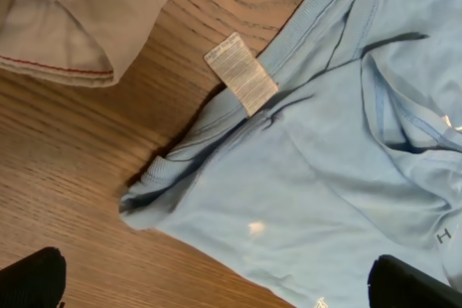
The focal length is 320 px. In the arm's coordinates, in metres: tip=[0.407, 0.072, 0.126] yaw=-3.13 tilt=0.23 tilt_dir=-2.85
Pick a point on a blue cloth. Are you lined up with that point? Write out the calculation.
Blue cloth: pixel (379, 166)
Spot straight below the gripper: (175, 127)
Gap right in the image ≈ 0.158 m
Gap up in the image ≈ -0.038 m
Image right, in the arm's axes = (cos(yaw), sin(yaw)) = (cos(-3.13), sin(-3.13)) = (-1.000, -0.012)
Image up, in the arm's axes = (-sin(yaw), cos(yaw)) = (0.012, -1.000)
Move = gap right · image right + gap up · image up = 0.158 · (-1.000, -0.012) + (-0.038) · (0.012, -1.000) = (-0.158, 0.036) m
Goal = tip + move = (0.407, 0.072) + (-0.158, 0.036) = (0.249, 0.108) m
Distance to move = √((-0.158)² + 0.036²) = 0.162 m
Lined up (within 0.02 m)? 0.162 ≥ 0.02, so no
